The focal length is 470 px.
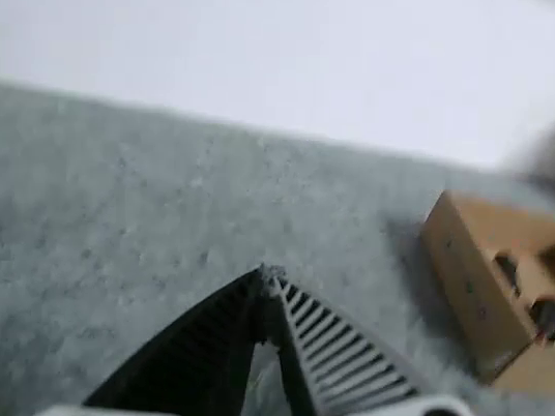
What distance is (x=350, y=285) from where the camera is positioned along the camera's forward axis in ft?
1.047

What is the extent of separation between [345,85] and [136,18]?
7.93 inches

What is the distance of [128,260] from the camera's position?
0.932 ft

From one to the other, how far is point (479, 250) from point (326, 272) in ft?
0.340

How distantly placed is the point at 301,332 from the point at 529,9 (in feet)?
1.561

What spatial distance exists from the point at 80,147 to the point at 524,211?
362 millimetres

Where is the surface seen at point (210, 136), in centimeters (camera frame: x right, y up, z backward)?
(-6.2, 6.7, -43.8)

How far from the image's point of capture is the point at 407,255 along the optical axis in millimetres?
369

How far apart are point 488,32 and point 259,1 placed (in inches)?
9.06

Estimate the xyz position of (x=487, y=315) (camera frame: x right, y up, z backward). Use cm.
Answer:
(13.1, -6.7, -28.9)

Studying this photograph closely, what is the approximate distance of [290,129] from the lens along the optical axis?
1.594ft

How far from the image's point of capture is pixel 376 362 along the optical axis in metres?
0.092

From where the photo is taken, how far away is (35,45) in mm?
398

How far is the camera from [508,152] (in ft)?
1.827

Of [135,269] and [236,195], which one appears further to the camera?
[236,195]

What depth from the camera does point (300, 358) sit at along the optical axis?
9.5 centimetres

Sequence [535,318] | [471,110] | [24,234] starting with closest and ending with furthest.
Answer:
1. [24,234]
2. [535,318]
3. [471,110]

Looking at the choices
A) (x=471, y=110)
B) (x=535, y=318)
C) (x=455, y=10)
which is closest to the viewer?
(x=535, y=318)

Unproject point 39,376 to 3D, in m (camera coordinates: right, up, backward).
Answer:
(-0.105, -0.075, -0.213)

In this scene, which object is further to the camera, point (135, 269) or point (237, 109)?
point (237, 109)

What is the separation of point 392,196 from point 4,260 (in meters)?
0.319

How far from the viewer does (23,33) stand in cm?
39.1

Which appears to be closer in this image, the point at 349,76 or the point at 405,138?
the point at 349,76
